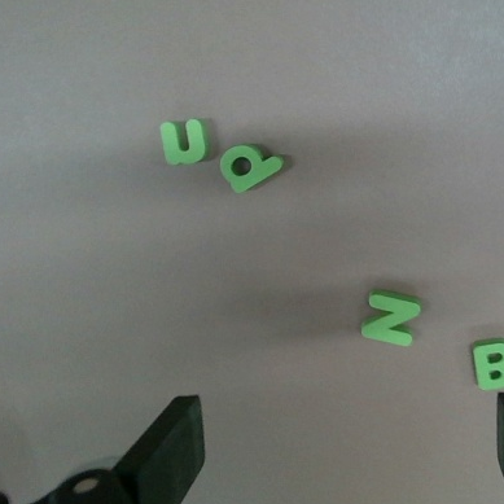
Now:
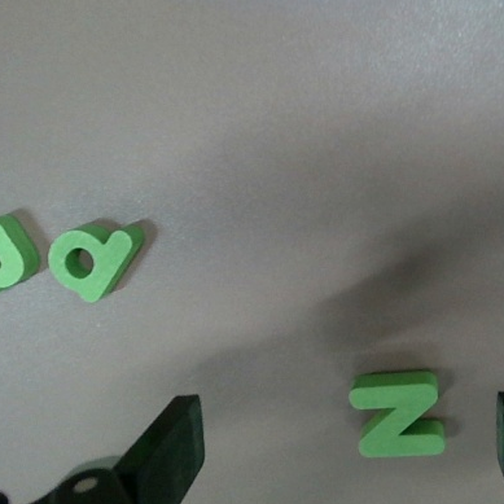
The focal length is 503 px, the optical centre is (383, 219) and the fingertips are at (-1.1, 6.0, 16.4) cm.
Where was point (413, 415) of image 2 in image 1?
[401, 319]
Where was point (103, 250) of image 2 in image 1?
[260, 164]
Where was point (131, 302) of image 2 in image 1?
[261, 199]
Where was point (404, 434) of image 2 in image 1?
[391, 329]
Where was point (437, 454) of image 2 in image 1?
[406, 345]
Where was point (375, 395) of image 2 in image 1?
[384, 302]
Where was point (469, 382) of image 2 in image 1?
[436, 312]
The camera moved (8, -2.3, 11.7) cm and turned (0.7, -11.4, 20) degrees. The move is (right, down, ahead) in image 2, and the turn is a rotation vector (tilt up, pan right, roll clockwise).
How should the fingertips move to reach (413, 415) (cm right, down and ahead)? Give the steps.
In image 1: (401, 319)
Lens distortion: small
Corrected for the turn = (401, 319) rotated by (-0.7, 11.4, -20) degrees = (537, 298)
Shift in x = 537 - 413 = 124 px
Pixels from centre = 537 - 383 = 154 px
Depth = (focal length · move right - pixels from centre · move ahead) / shift = (503 · 8 - 154 · 11.7) / 124 = (4024 - 1801.8) / 124 = 2222.2 / 124 = 17.9 cm
Right of the camera = (x - centre x) · depth / focal length = (413 - 383) · 17.9 / 503 = 1.1 cm
Down from the camera = (y - centre y) · depth / focal length = (415 - 219) · 17.9 / 503 = 7.0 cm
Offset = (right, down, depth) - fingertips = (1.1, 7.0, 17.9) - (-1.1, 6.0, 16.4) = (2.2, 1.0, 1.5) cm
Between the fingers? maybe
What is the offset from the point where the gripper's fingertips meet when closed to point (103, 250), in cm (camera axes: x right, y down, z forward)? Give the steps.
In image 1: (260, 164)
Lens distortion: small
Corrected for the turn = (260, 164) rotated by (-0.7, 11.4, -20) degrees = (351, 199)
Shift in x = 351 - 103 = 248 px
Pixels from centre = 351 - 383 = -32 px
Depth = (focal length · move right - pixels from centre · move ahead) / shift = (503 · 8 - (-32) · 11.7) / 248 = (4024 - (-374.4)) / 248 = 4398.4 / 248 = 17.7 cm
Right of the camera = (x - centre x) · depth / focal length = (103 - 383) · 17.7 / 503 = -9.9 cm
Down from the camera = (y - centre y) · depth / focal length = (250 - 219) · 17.7 / 503 = 1.1 cm
Offset = (right, down, depth) - fingertips = (-9.9, 1.1, 17.7) - (-1.1, 6.0, 16.4) = (-8.8, -4.9, 1.3) cm
Between the fingers? no
